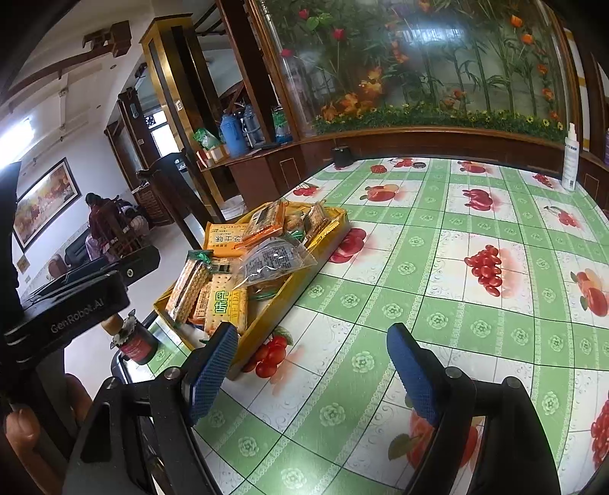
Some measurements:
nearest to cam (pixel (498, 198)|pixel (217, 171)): Pixel (498, 198)
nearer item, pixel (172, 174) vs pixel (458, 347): Pixel (458, 347)
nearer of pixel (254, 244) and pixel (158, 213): Pixel (254, 244)
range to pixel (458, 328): 19.1 cm
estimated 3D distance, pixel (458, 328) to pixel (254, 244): 25.6 cm
